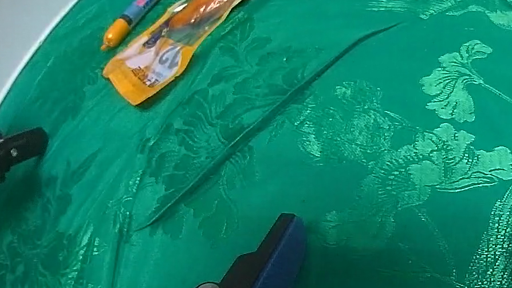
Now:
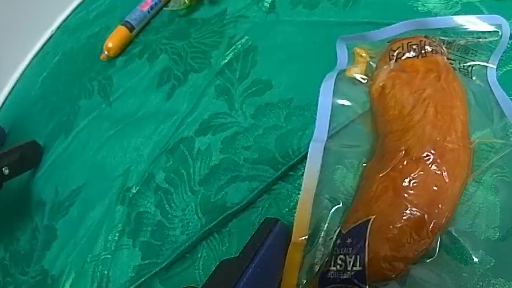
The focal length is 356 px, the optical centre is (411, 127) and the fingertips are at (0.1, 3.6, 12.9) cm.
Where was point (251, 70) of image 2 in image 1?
[250, 33]
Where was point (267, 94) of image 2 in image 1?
[267, 46]
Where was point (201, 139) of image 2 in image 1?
[215, 88]
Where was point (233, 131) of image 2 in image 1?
[243, 78]
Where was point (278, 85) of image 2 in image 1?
[276, 39]
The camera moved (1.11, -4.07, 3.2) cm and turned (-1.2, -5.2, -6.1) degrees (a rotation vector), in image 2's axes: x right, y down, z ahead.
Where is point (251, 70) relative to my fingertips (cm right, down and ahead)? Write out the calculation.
Same point in image 1: (250, 33)
Lens distortion: too large to triangulate
Depth by eye: about 17.2 cm
Right of the camera: about -8.4 cm
Down from the camera: about -3.0 cm
From the fingertips = (right, down, depth) - fingertips = (-8.4, -3.0, 17.2) - (0.1, 3.6, 12.9) = (-8.5, -6.6, 4.3) cm
Would the fingertips close on that exact spot? no
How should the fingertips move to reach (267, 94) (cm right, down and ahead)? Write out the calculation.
Same point in image 1: (267, 46)
Lens distortion: too large to triangulate
Depth by eye: about 16.1 cm
Right of the camera: about -7.0 cm
Down from the camera: about -1.6 cm
From the fingertips = (right, down, depth) - fingertips = (-7.0, -1.6, 16.1) - (0.1, 3.6, 12.9) = (-7.1, -5.2, 3.2) cm
Would the fingertips close on that exact spot? no
